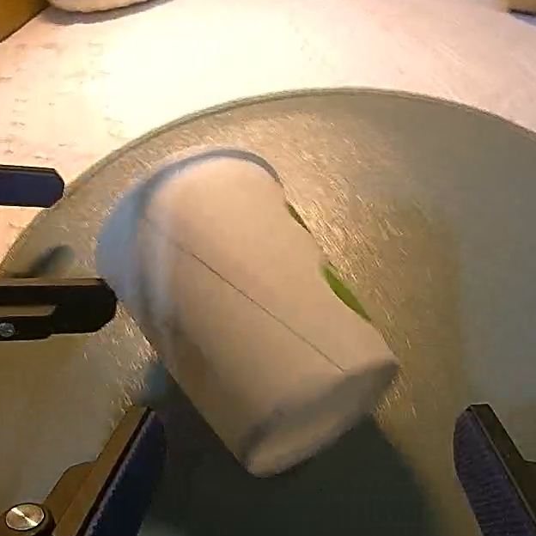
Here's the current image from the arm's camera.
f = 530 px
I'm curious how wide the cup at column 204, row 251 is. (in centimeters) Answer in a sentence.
The width across the cup at column 204, row 251 works out to 5.4 centimeters.
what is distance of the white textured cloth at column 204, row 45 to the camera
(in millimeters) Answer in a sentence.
Looking through the camera, the white textured cloth at column 204, row 45 is about 360 millimeters away.
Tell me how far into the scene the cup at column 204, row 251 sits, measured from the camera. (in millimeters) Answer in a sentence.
In this image, the depth of the cup at column 204, row 251 is roughly 140 millimeters.
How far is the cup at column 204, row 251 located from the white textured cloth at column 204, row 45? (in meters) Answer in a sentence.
In the real scene, the cup at column 204, row 251 and the white textured cloth at column 204, row 45 are separated by 0.278 meters, point to point.
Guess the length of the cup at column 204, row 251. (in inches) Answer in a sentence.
In real life, the cup at column 204, row 251 is about 3.6 inches long.
